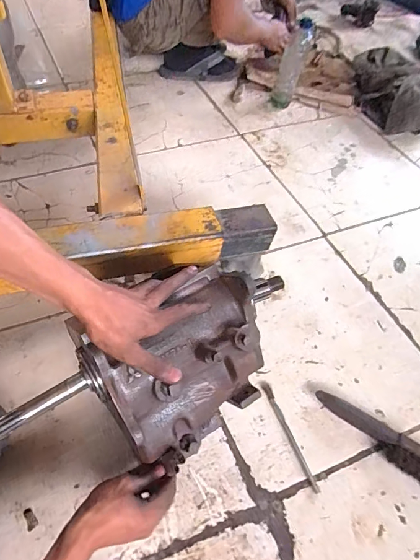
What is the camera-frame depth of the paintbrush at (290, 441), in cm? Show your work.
Opposite edges: (262, 381), (318, 492)
Physical span across the line of sight ~ 19.5 cm
Span in the image = sqrt((318 - 262)**2 + (492 - 381)**2) = 124 px
Focal length ~ 370 px
Depth = focal length * physical span / span in the image = 370 * 19.5 / 124 = 58.2 cm
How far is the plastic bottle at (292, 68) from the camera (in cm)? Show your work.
Opposite edges: (309, 17), (276, 107)
Physical span across the line of sight ~ 27.5 cm
Span in the image = sqrt((309 - 276)**2 + (107 - 17)**2) = 96 px
Depth = focal length * physical span / span in the image = 370 * 27.5 / 96 = 106.0 cm
